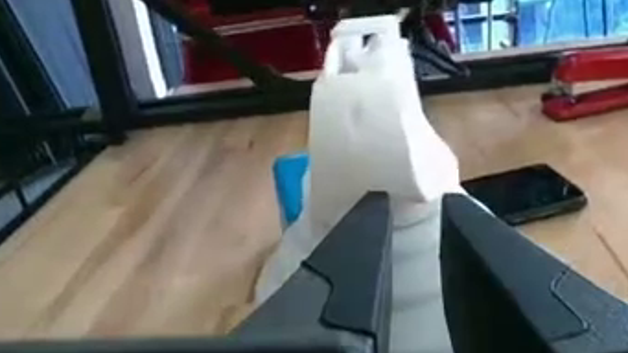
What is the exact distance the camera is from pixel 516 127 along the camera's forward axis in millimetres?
611

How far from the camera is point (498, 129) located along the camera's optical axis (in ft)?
2.014

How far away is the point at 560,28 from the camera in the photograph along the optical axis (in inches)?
134.42

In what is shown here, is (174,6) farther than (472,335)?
Yes

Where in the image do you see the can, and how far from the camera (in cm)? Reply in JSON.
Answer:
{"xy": [371, 127], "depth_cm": 11.6}

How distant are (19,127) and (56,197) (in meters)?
0.224

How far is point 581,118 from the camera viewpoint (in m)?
0.603

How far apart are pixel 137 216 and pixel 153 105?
0.288 meters

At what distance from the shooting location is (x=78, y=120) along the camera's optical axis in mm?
798

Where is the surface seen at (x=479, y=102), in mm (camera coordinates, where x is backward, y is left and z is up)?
(-697, -199, 89)

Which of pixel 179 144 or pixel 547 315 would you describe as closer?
pixel 547 315

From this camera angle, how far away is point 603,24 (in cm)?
339.3

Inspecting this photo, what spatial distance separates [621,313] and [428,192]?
0.056 metres

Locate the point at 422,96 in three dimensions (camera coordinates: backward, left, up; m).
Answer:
(-0.743, -0.138, 0.101)

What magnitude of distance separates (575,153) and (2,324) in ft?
1.573

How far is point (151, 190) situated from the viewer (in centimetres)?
61.2

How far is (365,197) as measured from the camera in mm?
103

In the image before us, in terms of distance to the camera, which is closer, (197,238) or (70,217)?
(197,238)
